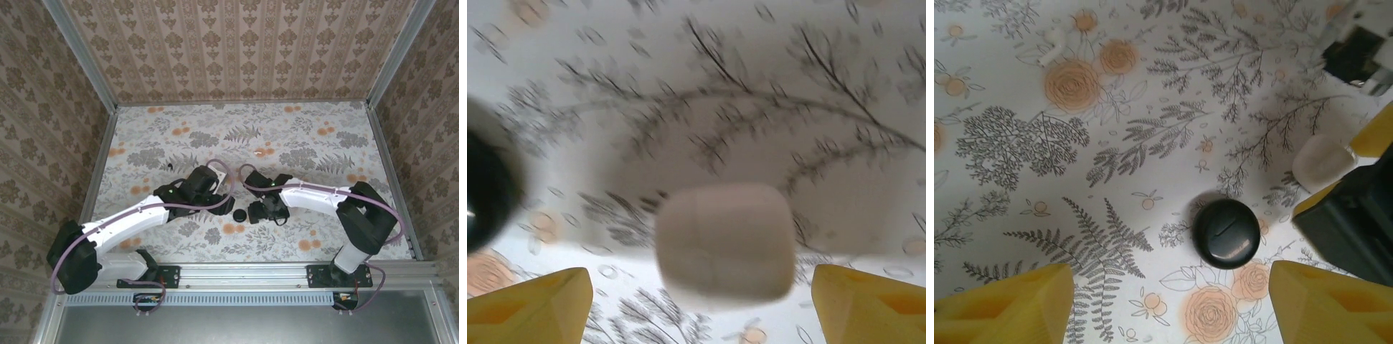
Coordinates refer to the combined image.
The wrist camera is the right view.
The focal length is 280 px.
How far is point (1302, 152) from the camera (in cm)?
22.1
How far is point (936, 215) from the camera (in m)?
0.18
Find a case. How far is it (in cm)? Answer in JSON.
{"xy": [1321, 163], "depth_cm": 21.1}
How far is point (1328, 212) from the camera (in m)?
0.14
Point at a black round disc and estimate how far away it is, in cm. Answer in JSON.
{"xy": [1227, 232], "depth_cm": 19.0}
